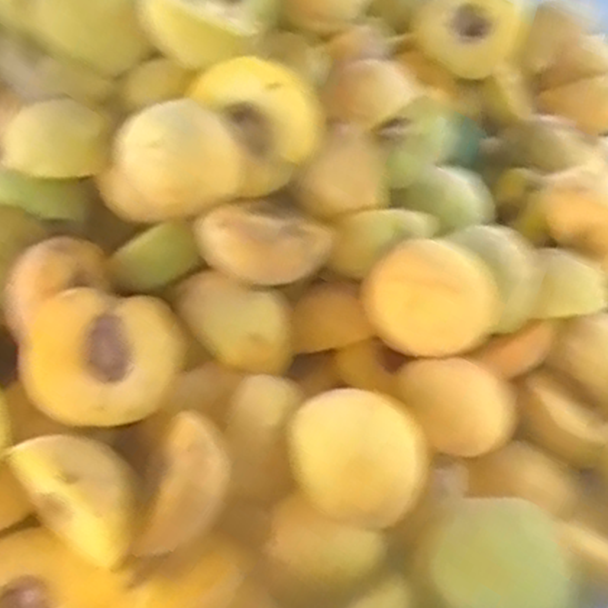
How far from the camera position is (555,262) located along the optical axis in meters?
0.493

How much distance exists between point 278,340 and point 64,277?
116 mm

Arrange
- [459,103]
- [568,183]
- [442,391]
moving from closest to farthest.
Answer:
1. [442,391]
2. [568,183]
3. [459,103]

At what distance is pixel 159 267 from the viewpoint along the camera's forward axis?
507 mm

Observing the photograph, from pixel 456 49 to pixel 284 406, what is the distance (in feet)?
0.975

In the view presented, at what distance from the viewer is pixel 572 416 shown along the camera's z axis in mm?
497

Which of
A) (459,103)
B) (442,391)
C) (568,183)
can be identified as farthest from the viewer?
(459,103)

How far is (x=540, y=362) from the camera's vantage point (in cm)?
51.4

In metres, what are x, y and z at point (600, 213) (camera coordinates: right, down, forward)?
(0.174, -0.053, 0.520)

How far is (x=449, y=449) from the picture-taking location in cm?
45.6

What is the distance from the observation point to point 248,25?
0.519 meters

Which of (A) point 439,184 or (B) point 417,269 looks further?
(A) point 439,184

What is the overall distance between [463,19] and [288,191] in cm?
20.5

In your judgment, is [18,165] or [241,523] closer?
[241,523]

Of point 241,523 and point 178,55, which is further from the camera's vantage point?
point 178,55

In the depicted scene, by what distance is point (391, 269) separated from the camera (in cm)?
46.9

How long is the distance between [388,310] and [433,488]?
0.095 meters

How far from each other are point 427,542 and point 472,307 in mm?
122

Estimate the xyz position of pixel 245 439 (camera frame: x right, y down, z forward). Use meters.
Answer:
(-0.028, 0.065, 0.431)

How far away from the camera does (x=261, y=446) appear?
0.432 meters

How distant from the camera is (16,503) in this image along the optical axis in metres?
0.453

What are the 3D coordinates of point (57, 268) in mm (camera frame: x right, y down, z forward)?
(-126, -18, 466)

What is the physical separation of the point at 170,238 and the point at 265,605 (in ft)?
0.664
